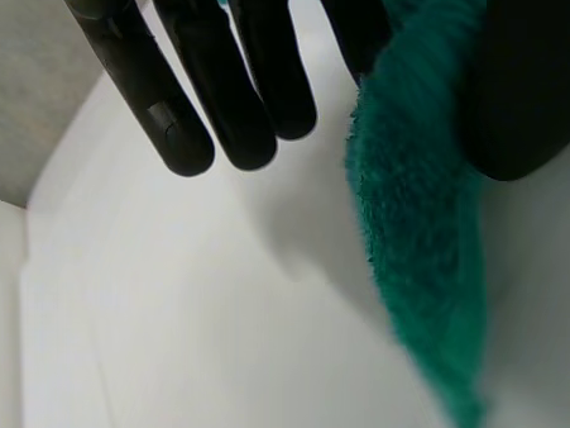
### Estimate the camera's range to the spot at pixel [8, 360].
About 33.1cm

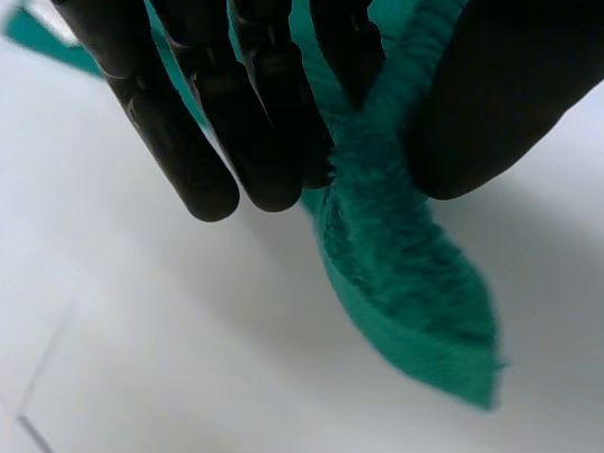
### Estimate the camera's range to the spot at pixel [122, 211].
About 26.3cm

